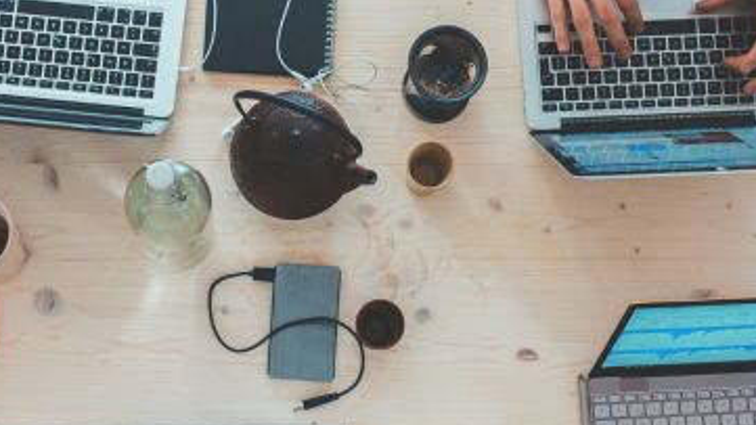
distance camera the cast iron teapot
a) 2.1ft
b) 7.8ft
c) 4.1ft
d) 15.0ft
c

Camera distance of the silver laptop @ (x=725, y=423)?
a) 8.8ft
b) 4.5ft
b

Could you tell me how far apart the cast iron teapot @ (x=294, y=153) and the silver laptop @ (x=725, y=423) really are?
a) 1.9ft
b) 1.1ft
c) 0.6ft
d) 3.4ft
a

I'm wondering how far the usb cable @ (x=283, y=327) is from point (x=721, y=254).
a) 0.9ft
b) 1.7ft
b

